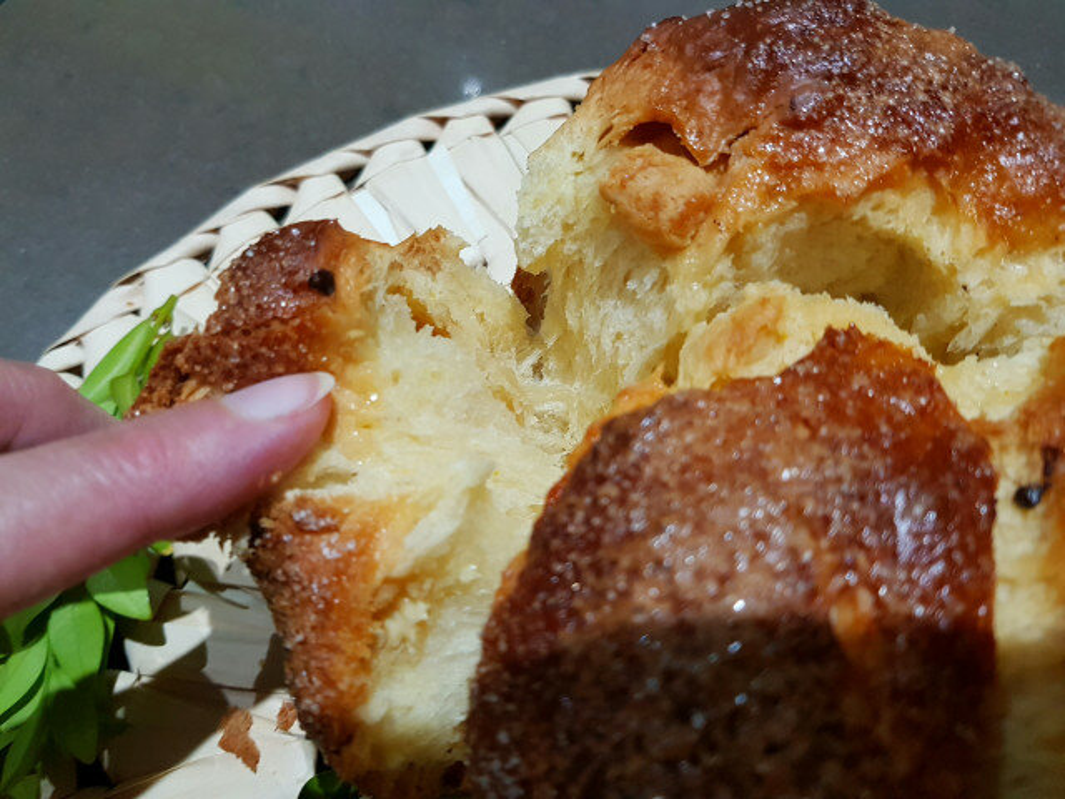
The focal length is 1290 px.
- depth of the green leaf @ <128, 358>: 0.212 metres
